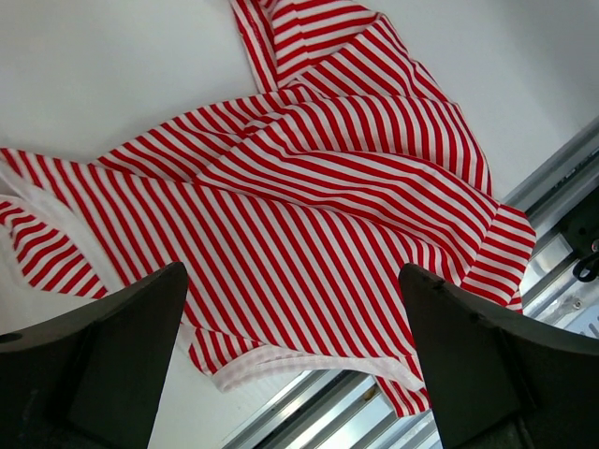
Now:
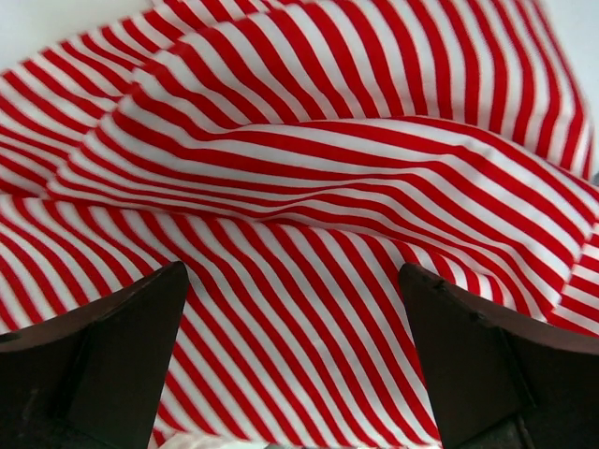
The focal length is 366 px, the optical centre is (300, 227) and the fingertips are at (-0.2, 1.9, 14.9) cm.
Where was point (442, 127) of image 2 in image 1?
[411, 159]
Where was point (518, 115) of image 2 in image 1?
[450, 158]
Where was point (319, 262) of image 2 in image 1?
[345, 234]
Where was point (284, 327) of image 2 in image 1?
[323, 273]
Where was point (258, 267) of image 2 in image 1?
[309, 235]
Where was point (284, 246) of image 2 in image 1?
[326, 223]
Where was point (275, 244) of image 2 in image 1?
[321, 222]
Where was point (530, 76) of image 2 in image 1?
[453, 138]
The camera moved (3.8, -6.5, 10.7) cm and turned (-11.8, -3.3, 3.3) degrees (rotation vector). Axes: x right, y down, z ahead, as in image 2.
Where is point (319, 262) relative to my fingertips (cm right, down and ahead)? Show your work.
In image 1: (345, 234)
Lens distortion: small
Corrected for the turn = (345, 234) rotated by (11.8, 3.3, -3.3) degrees = (366, 154)
Shift in y = 154 - 262 = -108 px
Pixels from centre = 154 - 227 = -73 px
Depth = (focal length * move down - pixels from centre * move ahead) / shift = (366 * (-6.5) - (-73) * 10.7) / (-108) = (-2379 - (-781.1)) / (-108) = -1597.9 / (-108) = 14.8 cm
Right of the camera = (x - centre x) * depth / focal length = (319 - 300) * 14.8 / 366 = 0.8 cm
Down from the camera = (y - centre y) * depth / focal length = (262 - 227) * 14.8 / 366 = 1.4 cm
Offset = (right, down, depth) - fingertips = (0.8, 1.4, 14.8) - (-0.2, 1.9, 14.9) = (1.0, -0.5, -0.1) cm
Between the fingers? yes
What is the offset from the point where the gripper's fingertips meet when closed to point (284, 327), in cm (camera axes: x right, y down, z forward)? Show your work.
In image 1: (323, 273)
Lens distortion: small
Corrected for the turn = (323, 273) rotated by (11.8, 3.3, -3.3) degrees = (345, 195)
Shift in y = 195 - 327 = -132 px
Pixels from centre = 195 - 227 = -32 px
Depth = (focal length * move down - pixels from centre * move ahead) / shift = (366 * (-6.5) - (-32) * 10.7) / (-132) = (-2379 - (-342.4)) / (-132) = -2036.6 / (-132) = 15.4 cm
Right of the camera = (x - centre x) * depth / focal length = (284 - 300) * 15.4 / 366 = -0.7 cm
Down from the camera = (y - centre y) * depth / focal length = (327 - 227) * 15.4 / 366 = 4.2 cm
Offset = (right, down, depth) - fingertips = (-0.7, 4.2, 15.4) - (-0.2, 1.9, 14.9) = (-0.5, 2.3, 0.5) cm
Between the fingers? no
